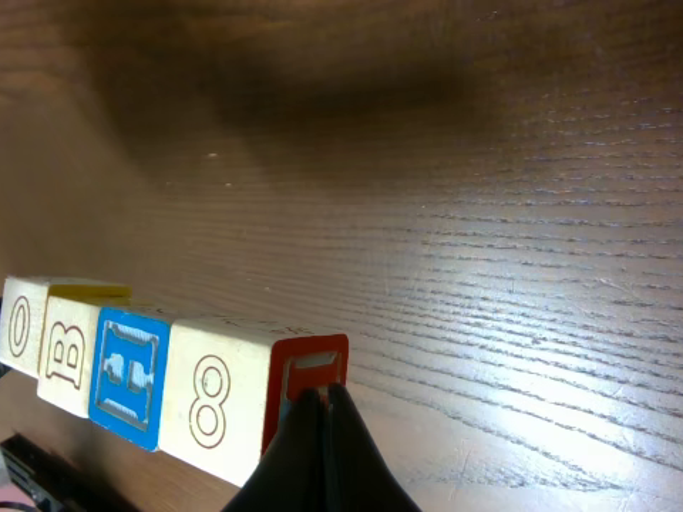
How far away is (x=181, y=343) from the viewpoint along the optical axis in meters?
0.10

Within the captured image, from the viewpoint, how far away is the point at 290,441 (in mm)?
69

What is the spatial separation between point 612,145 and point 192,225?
0.20 m

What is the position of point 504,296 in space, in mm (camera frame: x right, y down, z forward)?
(60, 15, 175)

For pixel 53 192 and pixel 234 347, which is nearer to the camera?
pixel 234 347

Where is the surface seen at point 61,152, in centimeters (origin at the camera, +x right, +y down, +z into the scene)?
(-20.1, -7.4, 31.7)

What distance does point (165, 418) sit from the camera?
9.7 cm

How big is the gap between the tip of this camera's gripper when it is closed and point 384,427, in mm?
141

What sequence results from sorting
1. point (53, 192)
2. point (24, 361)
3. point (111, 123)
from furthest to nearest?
point (53, 192), point (111, 123), point (24, 361)

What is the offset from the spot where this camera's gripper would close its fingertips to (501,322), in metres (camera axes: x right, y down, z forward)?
(0.067, -0.009, 0.084)

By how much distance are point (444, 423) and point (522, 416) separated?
3.5 centimetres

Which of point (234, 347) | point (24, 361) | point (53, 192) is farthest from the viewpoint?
point (53, 192)

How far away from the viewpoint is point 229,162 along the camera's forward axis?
0.23m

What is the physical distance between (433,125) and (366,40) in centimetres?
4.2

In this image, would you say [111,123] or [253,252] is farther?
[111,123]

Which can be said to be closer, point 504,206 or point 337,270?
point 504,206

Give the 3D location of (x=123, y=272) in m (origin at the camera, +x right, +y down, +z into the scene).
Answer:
(-0.154, 0.011, 0.314)

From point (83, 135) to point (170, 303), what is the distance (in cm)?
12.7

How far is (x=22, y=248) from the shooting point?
399 mm

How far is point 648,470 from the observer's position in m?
0.17

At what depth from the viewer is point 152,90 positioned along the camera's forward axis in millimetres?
247

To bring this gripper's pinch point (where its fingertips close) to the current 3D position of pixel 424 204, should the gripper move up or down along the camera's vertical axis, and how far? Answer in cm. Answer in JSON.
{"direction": "up", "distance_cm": 5.5}

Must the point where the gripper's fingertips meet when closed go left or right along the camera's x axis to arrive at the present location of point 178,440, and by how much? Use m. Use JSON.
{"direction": "left", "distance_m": 0.028}

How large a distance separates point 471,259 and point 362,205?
50 millimetres

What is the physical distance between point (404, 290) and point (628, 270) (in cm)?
7.9

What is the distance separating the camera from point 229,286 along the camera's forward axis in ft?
0.84

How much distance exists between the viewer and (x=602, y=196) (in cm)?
14.9
